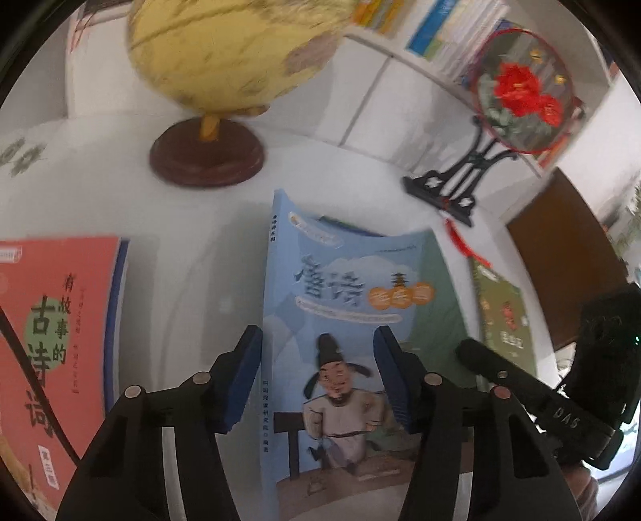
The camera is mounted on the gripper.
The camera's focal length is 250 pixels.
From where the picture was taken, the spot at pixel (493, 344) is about 0.244 meters away.
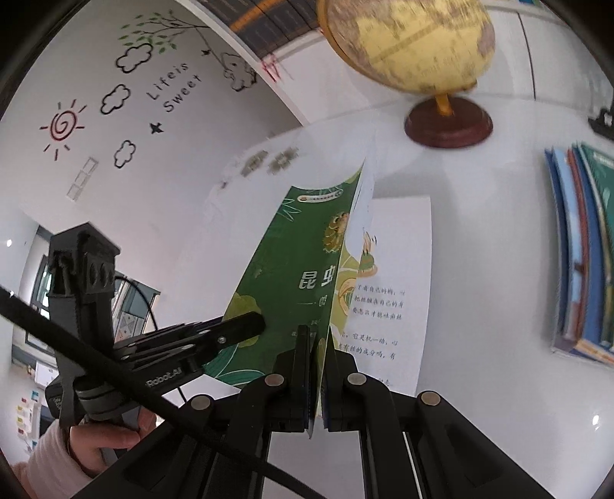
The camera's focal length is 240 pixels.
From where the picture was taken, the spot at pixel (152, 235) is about 1.145 meters away.
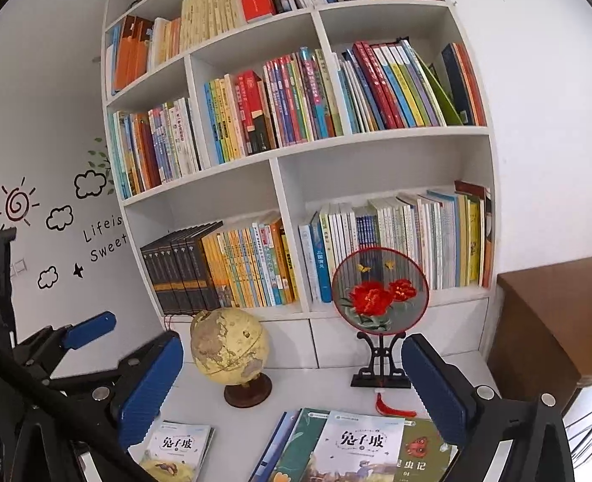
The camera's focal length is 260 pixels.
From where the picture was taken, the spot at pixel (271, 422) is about 0.515 meters away.
